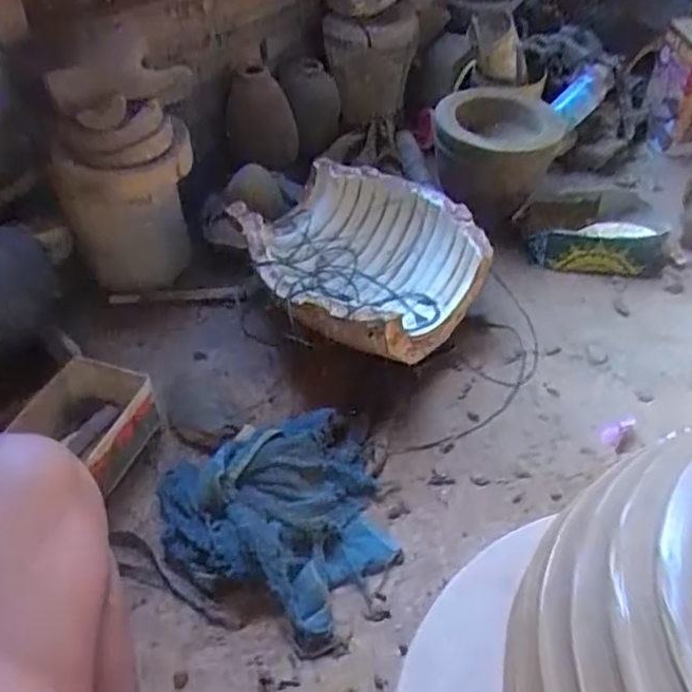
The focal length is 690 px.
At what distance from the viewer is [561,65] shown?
1.35 metres

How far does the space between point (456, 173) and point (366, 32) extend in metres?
0.32

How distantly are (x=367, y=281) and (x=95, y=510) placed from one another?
0.72 m

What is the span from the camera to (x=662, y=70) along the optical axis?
1363mm

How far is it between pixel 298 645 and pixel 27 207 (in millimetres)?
762

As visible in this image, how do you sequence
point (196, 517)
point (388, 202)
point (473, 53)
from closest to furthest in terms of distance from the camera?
point (196, 517) < point (388, 202) < point (473, 53)

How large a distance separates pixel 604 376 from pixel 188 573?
644 millimetres

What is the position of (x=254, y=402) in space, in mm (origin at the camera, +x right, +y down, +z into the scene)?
(-132, 82, 1001)

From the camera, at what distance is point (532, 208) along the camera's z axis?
1182 millimetres

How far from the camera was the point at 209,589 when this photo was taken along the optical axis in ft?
2.58

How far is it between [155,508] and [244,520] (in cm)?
14.0

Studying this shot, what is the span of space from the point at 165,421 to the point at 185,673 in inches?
12.44

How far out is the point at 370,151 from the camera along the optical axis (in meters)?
1.36

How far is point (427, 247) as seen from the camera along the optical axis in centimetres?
107.9

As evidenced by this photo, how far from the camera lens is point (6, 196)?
1.08m

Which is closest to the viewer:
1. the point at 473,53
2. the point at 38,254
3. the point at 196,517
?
the point at 196,517

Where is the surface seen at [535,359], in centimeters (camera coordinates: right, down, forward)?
(28.5, 2.0, 104.5)

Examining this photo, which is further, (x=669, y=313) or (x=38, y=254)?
(x=669, y=313)

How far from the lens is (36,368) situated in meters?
0.91

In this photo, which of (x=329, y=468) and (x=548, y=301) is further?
(x=548, y=301)

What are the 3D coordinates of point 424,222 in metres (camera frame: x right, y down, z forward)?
(0.123, -0.195, 1.090)

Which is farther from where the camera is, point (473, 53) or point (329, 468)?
point (473, 53)

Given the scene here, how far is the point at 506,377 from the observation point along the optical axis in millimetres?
1023
